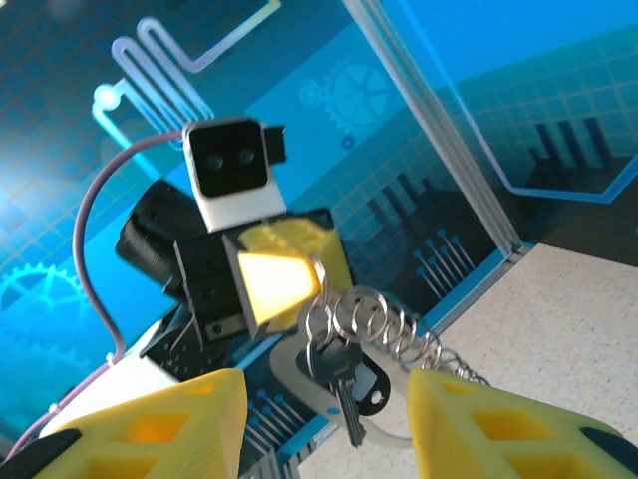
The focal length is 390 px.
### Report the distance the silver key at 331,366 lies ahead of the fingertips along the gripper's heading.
Roughly 6.4 cm.

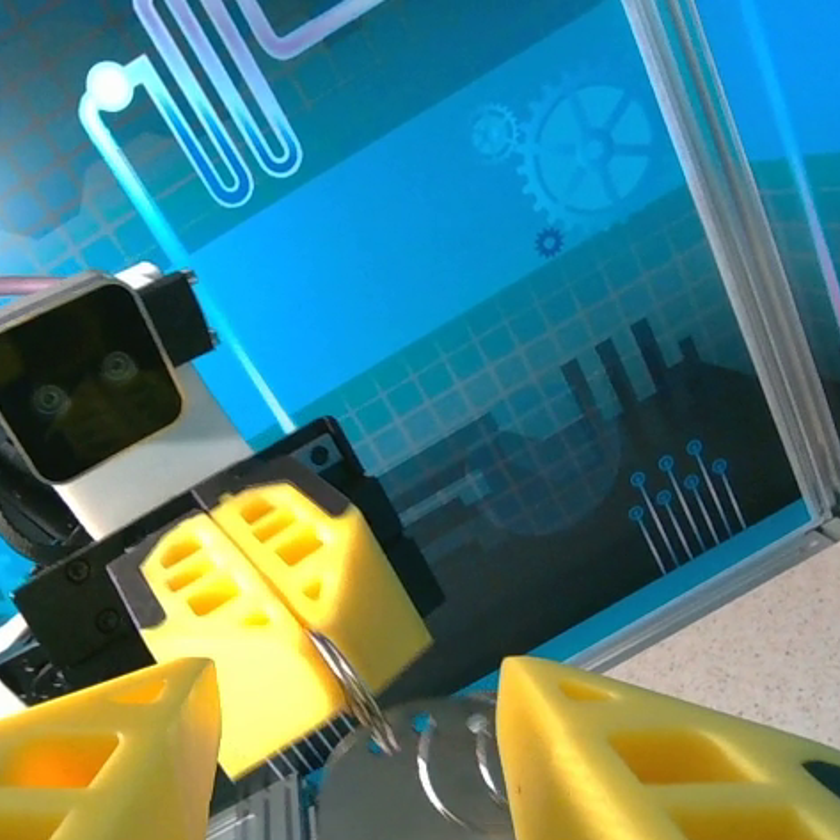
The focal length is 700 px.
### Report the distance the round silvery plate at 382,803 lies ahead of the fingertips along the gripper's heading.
Roughly 0.9 cm.

